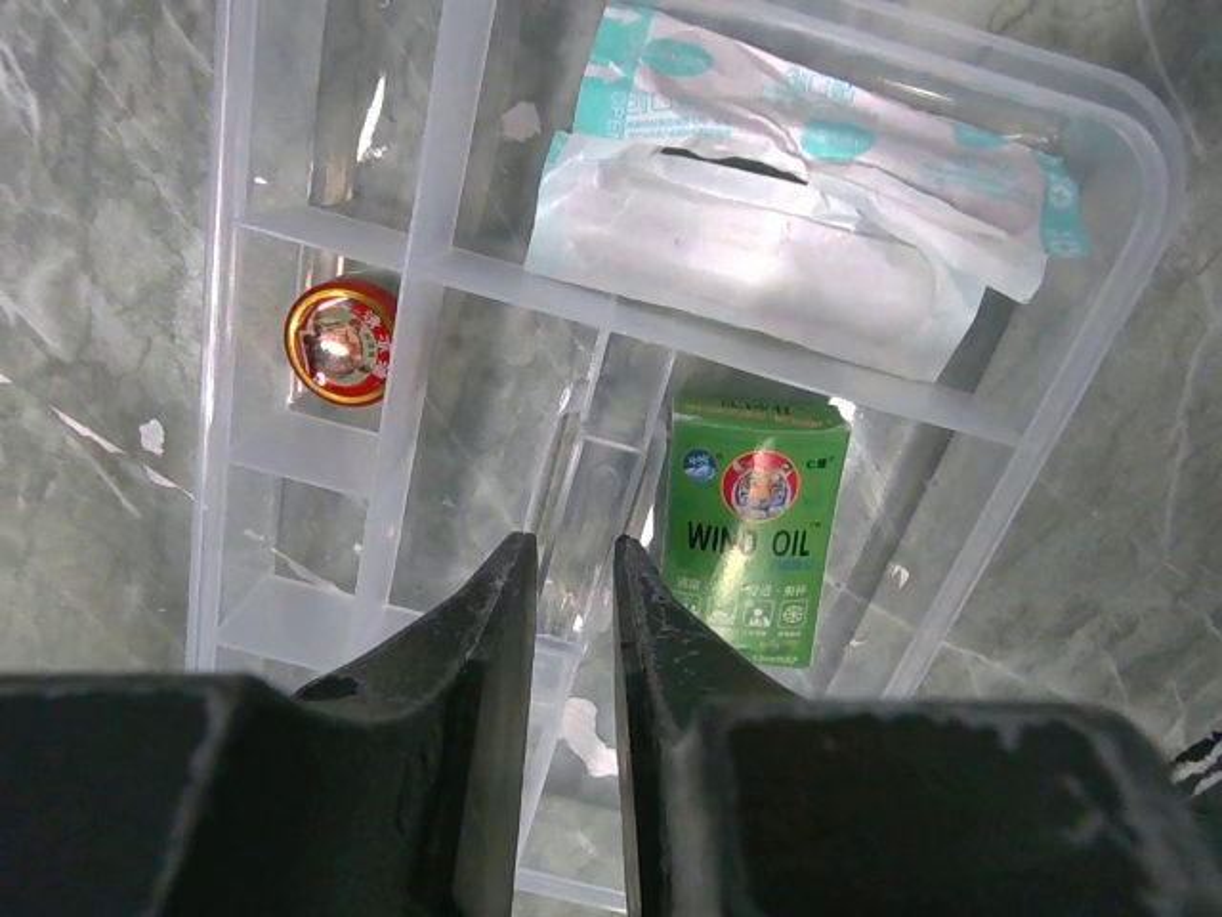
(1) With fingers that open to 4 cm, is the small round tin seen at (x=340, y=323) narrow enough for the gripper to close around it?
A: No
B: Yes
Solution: B
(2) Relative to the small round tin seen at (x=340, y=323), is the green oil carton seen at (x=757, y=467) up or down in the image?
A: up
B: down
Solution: B
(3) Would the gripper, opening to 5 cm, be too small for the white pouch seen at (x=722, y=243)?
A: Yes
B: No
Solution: B
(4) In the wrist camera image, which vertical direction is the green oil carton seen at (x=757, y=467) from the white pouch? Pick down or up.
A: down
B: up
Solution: A
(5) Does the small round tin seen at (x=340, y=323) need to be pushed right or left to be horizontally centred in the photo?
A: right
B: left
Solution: A
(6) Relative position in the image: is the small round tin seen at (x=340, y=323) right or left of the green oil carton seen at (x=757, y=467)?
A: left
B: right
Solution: A
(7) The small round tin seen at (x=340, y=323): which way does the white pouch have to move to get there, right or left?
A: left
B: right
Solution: A
